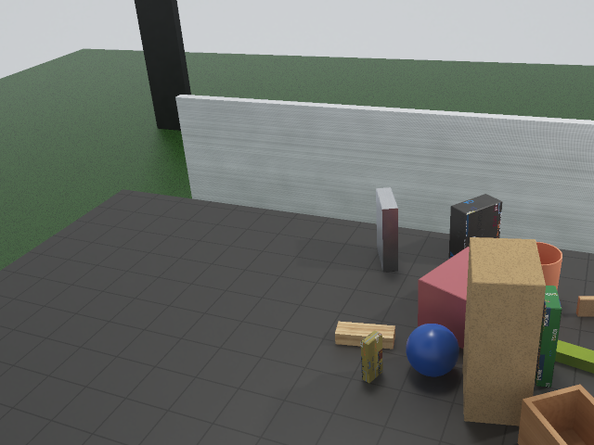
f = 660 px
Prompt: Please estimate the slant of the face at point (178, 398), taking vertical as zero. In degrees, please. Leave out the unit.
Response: 90

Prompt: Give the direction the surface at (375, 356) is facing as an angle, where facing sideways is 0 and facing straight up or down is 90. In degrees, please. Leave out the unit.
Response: 0

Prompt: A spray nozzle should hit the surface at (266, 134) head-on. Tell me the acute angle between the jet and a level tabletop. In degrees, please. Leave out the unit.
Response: 0

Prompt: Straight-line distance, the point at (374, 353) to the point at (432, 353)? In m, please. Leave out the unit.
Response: 0.06

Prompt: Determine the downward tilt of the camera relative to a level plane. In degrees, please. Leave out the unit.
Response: 28

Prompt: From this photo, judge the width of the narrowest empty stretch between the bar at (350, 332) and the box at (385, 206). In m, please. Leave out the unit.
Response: 0.14

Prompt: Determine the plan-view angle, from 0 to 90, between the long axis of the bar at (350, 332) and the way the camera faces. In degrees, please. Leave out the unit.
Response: 75

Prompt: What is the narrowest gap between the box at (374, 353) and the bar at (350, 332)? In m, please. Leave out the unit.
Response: 0.04

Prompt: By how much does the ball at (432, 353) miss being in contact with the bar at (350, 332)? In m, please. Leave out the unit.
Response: 0.03

